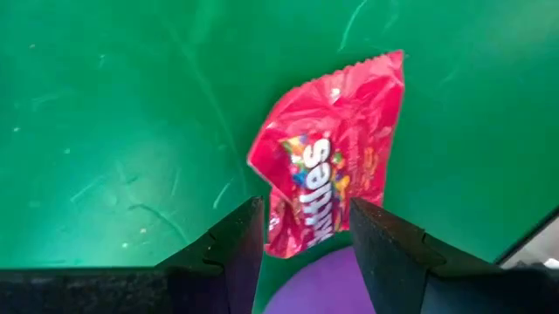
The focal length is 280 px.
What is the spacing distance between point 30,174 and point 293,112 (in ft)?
0.290

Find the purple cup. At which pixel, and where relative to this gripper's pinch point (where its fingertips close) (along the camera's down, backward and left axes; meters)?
(323,288), offset (0.044, -0.028, -0.010)

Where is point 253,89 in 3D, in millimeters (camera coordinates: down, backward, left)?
(-24, -97, 10)

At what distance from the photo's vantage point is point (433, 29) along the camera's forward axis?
0.340 ft

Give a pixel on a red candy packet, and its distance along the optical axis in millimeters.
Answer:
(327,178), 106 millimeters

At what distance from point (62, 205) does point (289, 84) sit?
92mm

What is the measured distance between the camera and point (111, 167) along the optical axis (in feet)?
0.320

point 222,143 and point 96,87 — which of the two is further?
point 222,143

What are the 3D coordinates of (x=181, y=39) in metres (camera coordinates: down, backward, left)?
(-0.035, -0.083, 0.030)

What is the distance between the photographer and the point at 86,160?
9.4cm

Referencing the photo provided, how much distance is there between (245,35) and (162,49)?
2.5cm

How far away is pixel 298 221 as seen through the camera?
0.362ft

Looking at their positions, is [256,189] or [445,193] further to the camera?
[445,193]

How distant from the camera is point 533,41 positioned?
0.393 feet

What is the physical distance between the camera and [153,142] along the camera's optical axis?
0.097 m

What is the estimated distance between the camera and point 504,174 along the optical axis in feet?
0.546

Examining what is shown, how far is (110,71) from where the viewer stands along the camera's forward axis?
0.270 feet

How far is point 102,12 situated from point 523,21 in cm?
15.1

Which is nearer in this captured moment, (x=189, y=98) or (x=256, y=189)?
(x=189, y=98)
